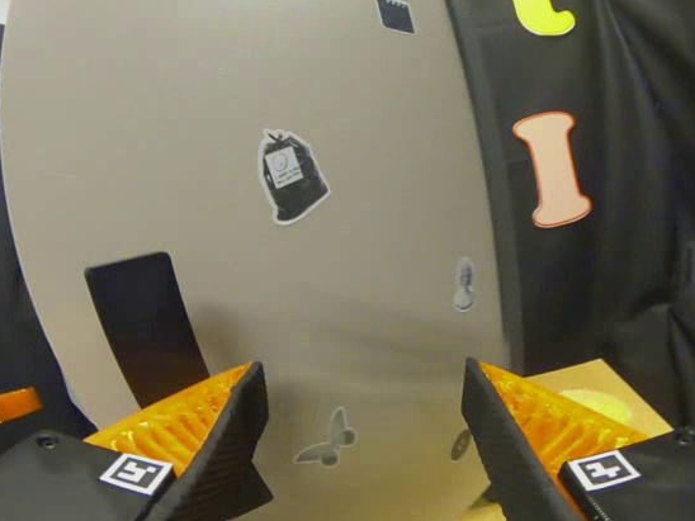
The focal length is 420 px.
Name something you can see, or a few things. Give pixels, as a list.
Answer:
- black handle [145,323]

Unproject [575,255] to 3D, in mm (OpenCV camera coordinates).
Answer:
(595, 5, 947)

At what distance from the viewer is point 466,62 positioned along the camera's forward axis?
0.339 metres

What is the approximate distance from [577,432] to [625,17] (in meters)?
1.217

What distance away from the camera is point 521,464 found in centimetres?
8.6

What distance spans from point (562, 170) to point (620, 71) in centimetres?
39.1

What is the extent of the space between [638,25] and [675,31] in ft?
0.539

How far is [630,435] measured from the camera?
0.270ft

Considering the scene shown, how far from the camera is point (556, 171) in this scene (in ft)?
2.942

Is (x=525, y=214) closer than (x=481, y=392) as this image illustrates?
No

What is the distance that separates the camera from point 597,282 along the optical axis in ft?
3.172

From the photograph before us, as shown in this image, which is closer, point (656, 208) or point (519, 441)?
point (519, 441)

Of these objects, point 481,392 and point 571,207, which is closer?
point 481,392

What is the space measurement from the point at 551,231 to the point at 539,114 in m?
0.337

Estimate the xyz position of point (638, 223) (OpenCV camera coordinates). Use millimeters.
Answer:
(790, -80, 895)

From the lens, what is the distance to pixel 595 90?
845mm

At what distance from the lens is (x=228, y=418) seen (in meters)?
0.113

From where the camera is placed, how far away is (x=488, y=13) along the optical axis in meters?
0.807
